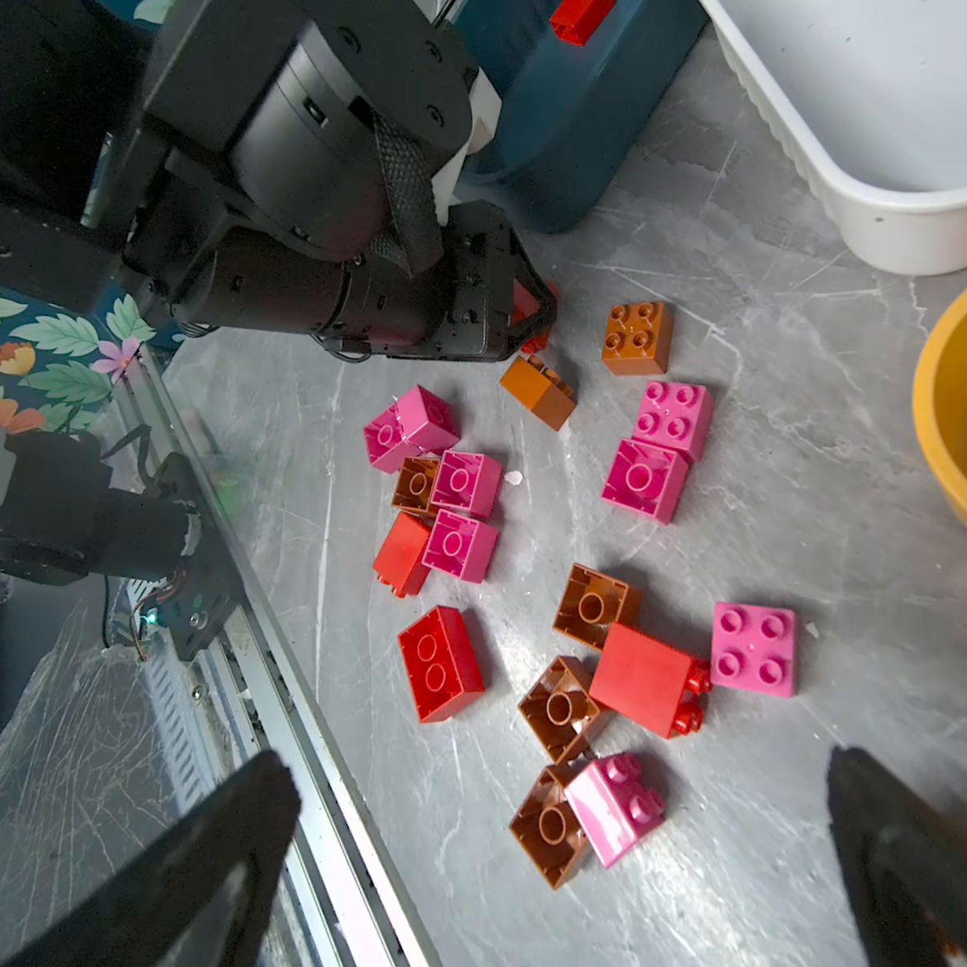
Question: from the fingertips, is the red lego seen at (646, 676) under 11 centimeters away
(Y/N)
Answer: N

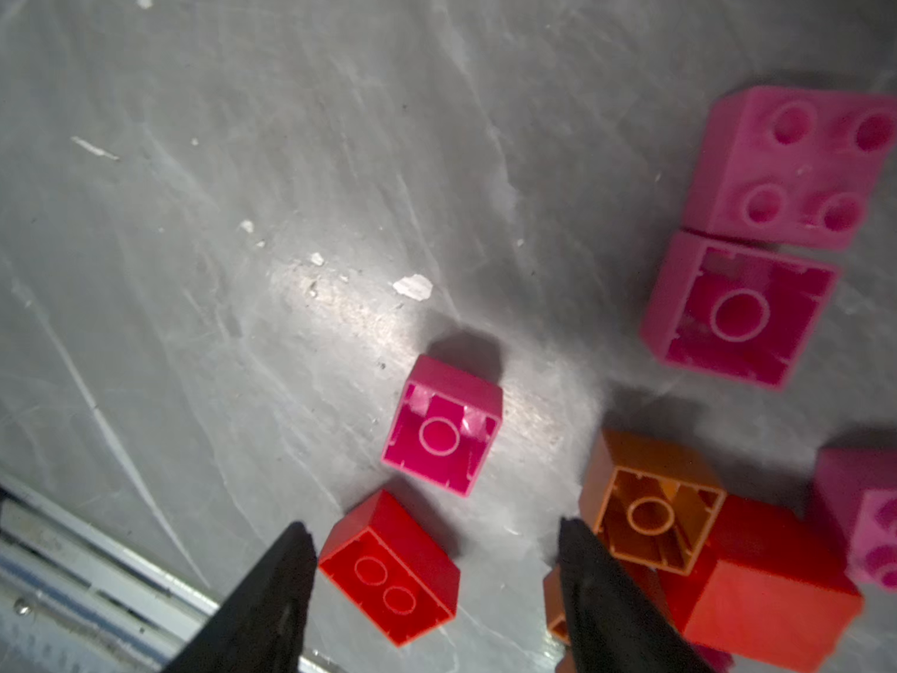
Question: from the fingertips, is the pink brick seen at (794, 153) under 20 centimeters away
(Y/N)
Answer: Y

